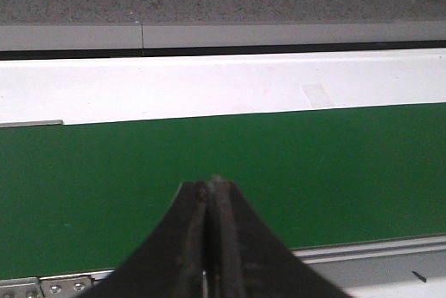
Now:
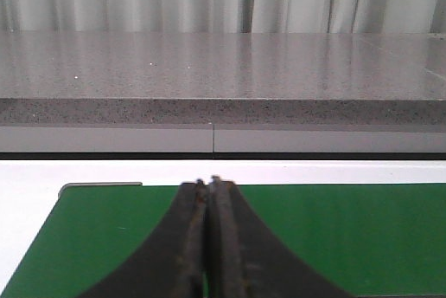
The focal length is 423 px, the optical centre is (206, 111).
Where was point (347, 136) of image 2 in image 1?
[280, 30]
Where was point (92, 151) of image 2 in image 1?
[8, 50]
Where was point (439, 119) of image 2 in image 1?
[370, 13]
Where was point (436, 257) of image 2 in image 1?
[338, 199]
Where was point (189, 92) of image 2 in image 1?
out of view
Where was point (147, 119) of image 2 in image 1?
[65, 18]
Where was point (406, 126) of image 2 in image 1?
[338, 21]
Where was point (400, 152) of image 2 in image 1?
[329, 43]
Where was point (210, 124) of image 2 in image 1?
[136, 22]
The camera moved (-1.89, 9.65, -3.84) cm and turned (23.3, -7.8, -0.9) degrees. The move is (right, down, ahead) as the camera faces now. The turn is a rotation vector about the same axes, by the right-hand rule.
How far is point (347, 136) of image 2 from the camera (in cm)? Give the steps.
Match in image 1: (280, 30)
Lens distortion: small
With the camera's turn undone = (280, 30) rotated by (-23.3, 7.8, 0.9) degrees = (343, 207)
Shift in y = 207 − 136 = 71 px
Pixels from centre = 207 − 111 = 96 px
Depth = (focal length × move down − pixels from centre × move ahead) ÷ shift = (423 × 9.65 − 96 × (-3.84)) ÷ 71 = (4081.95 − (-368.64)) ÷ 71 = 4450.59 ÷ 71 = 62.7 cm
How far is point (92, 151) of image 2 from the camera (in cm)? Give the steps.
Match in image 1: (8, 50)
Lens distortion: small
With the camera's turn undone = (8, 50) rotated by (-23.3, 7.8, 0.9) degrees = (71, 221)
Shift in y = 221 − 151 = 70 px
Pixels from centre = 221 − 111 = 110 px
Depth = (focal length × move down − pixels from centre × move ahead) ÷ shift = (423 × 9.65 − 110 × (-3.84)) ÷ 70 = (4081.95 − (-422.4)) ÷ 70 = 4504.35 ÷ 70 = 64.3 cm
